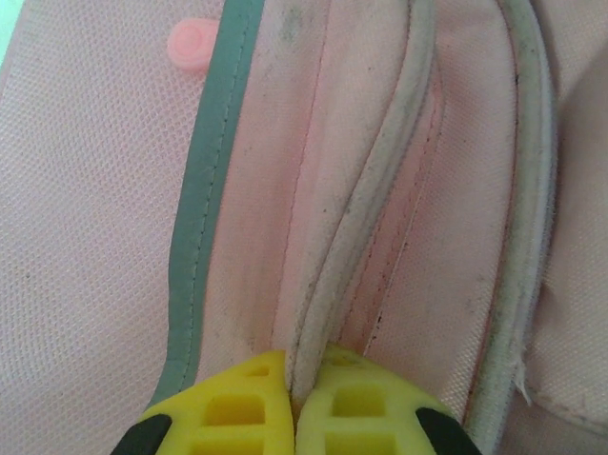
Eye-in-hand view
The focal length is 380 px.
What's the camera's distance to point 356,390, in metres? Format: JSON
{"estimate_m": 0.071}
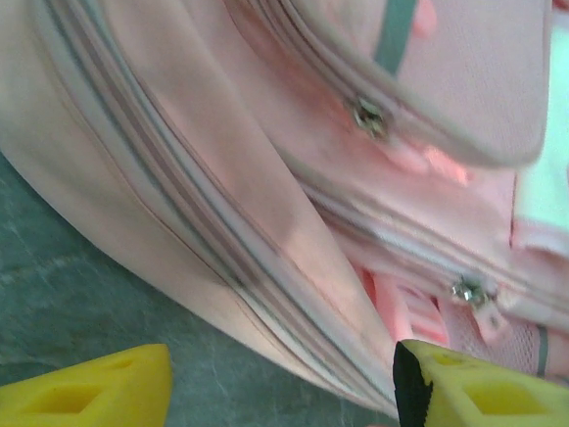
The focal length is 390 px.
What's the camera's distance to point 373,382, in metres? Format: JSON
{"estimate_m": 0.128}
